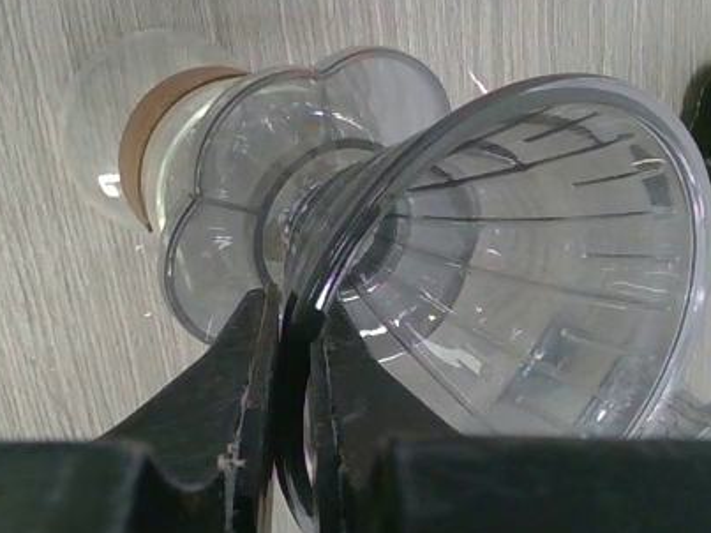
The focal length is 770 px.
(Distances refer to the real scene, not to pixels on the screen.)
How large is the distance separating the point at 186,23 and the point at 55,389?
181 mm

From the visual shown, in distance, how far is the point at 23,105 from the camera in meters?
0.31

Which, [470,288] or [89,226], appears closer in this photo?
[470,288]

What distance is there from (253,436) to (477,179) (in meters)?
0.10

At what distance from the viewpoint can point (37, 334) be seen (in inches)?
13.52

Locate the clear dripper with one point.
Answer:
(546, 251)

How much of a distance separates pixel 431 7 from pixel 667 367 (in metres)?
0.26

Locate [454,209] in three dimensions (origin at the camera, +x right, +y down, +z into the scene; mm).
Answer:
(22, -13, 173)

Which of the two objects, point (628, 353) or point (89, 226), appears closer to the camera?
point (628, 353)

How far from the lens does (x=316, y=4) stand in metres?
0.36

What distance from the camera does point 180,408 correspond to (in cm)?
8.6

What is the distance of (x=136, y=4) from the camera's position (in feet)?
1.04

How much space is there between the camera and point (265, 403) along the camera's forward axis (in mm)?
92

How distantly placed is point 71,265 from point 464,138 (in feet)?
0.83

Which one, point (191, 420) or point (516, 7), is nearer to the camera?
point (191, 420)

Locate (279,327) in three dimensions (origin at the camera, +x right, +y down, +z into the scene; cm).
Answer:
(-1.2, 0.9, 12.1)

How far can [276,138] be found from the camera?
0.18 m

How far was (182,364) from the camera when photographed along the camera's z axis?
384mm
